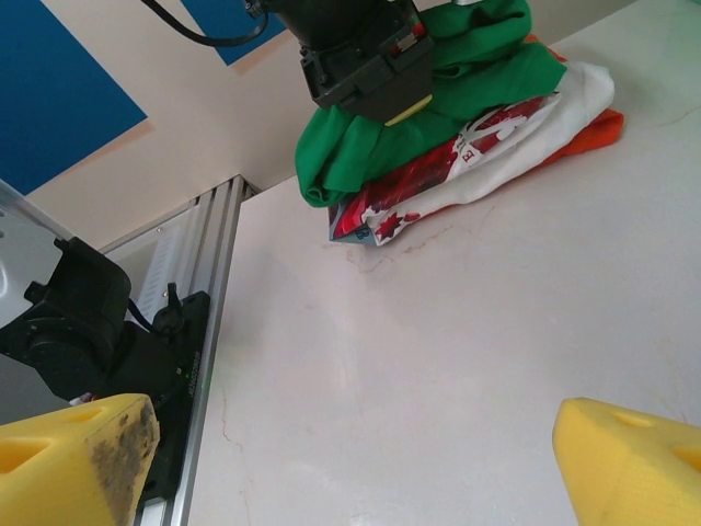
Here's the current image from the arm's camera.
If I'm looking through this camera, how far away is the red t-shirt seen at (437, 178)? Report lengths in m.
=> Looks like 0.315 m.
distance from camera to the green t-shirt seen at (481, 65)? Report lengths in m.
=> That's 0.277 m.
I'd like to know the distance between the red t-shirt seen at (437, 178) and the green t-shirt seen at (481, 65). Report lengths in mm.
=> Just about 79 mm.
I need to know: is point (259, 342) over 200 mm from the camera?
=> yes
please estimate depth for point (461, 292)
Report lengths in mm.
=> Close to 300 mm.
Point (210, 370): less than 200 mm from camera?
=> no
